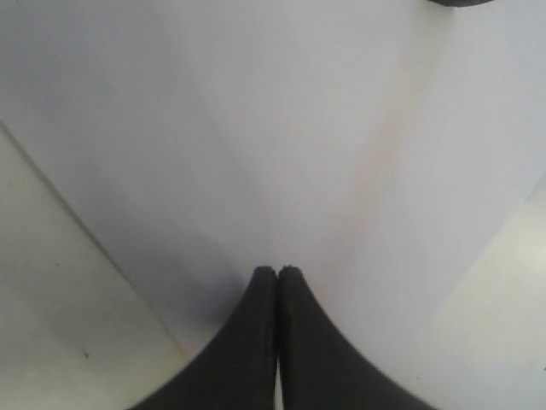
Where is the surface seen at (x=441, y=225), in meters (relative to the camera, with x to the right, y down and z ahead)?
(0.071, 0.017, 0.177)

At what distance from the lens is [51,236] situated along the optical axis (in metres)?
0.10

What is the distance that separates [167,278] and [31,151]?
0.147ft

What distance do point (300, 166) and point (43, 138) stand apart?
7.2 centimetres

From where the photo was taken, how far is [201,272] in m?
0.12

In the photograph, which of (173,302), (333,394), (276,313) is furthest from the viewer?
(173,302)

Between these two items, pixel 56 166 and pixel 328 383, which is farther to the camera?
pixel 56 166

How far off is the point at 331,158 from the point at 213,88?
4.7cm

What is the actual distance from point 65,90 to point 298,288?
71 mm

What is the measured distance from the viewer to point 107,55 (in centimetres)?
10.1

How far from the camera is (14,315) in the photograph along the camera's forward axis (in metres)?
0.09

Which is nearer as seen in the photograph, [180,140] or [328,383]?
[328,383]

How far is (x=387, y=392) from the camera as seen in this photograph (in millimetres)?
63

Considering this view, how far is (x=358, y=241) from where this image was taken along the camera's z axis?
15.1 centimetres

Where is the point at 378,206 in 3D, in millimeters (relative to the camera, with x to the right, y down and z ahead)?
(39, 7, 155)

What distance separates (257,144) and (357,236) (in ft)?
0.17

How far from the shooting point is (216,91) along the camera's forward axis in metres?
0.12

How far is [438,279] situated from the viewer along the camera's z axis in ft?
0.59

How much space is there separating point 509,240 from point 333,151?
0.414 ft

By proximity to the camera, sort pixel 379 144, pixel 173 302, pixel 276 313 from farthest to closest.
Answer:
1. pixel 379 144
2. pixel 173 302
3. pixel 276 313

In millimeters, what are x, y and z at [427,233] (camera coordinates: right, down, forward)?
(64, 19, 173)

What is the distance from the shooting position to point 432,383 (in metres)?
0.18
